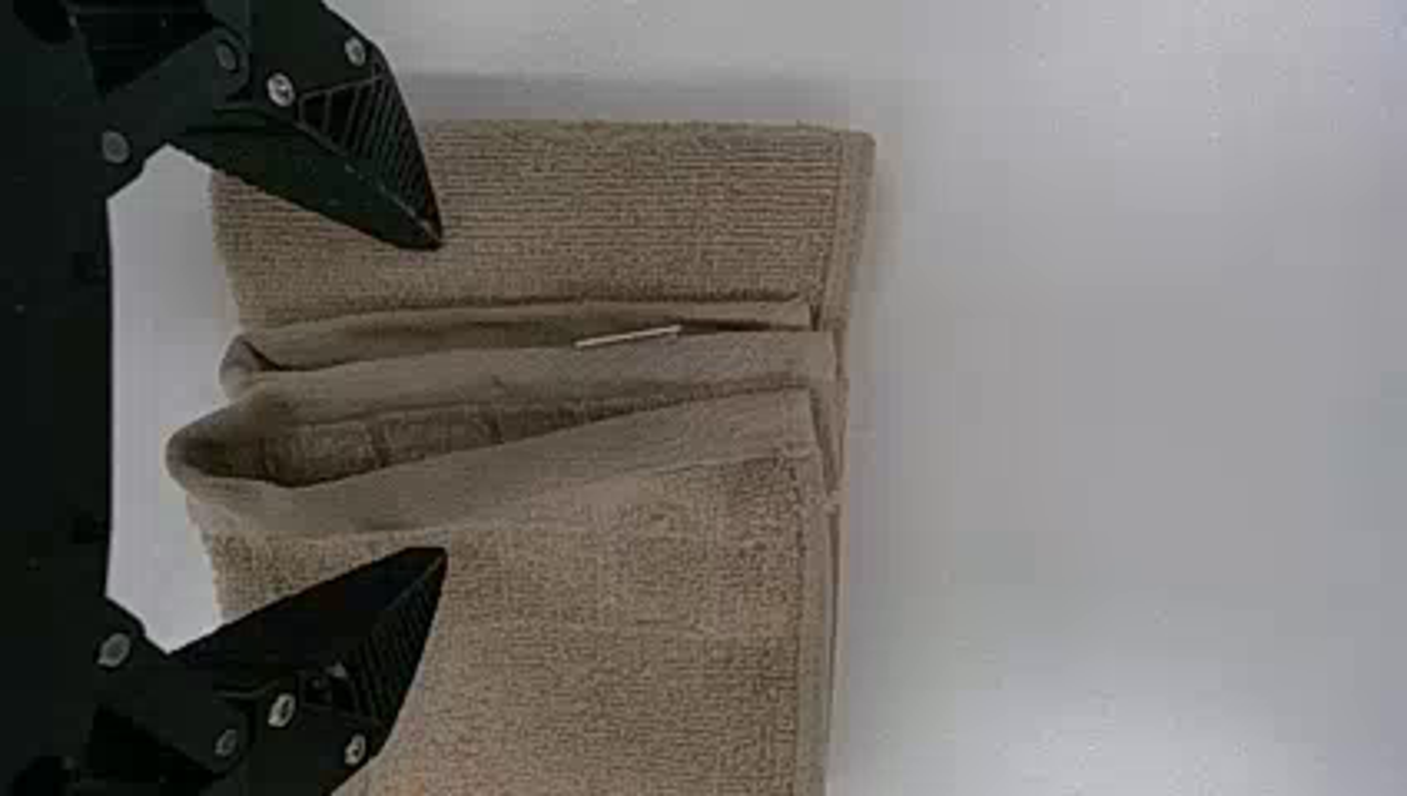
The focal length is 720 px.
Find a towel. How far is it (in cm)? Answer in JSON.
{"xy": [648, 648], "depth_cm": 21.3}
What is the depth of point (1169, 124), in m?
0.195
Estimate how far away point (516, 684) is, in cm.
21.6
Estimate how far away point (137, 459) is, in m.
0.238
